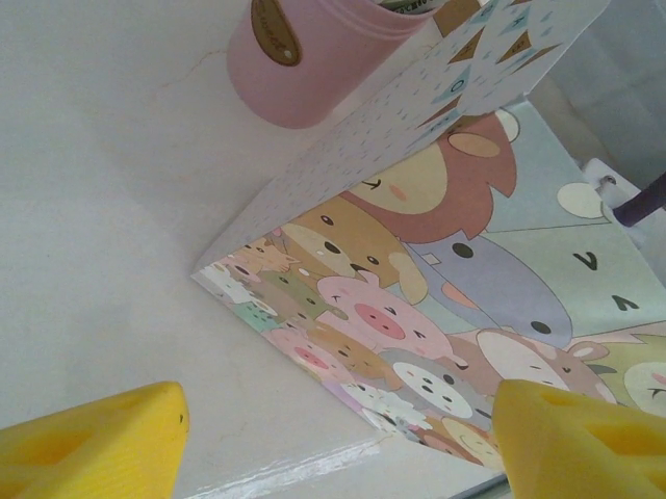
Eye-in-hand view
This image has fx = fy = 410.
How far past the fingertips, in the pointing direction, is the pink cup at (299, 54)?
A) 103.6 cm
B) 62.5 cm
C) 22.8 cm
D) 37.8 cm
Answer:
C
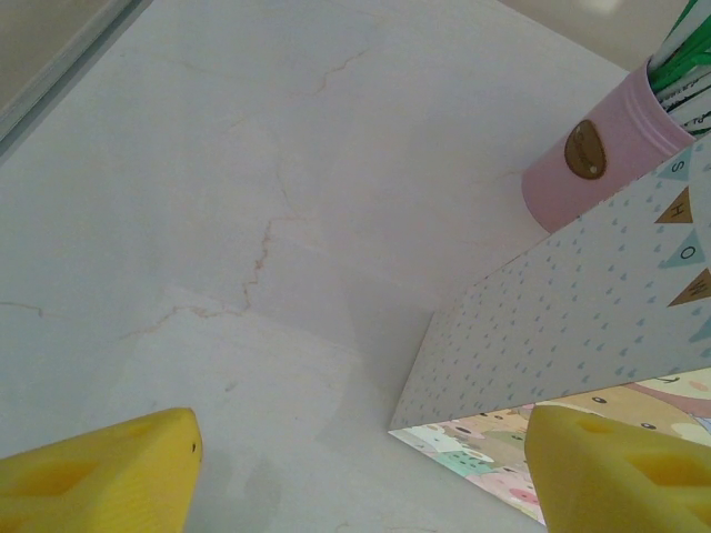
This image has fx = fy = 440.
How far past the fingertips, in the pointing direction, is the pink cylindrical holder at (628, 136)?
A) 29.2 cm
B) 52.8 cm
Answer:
A
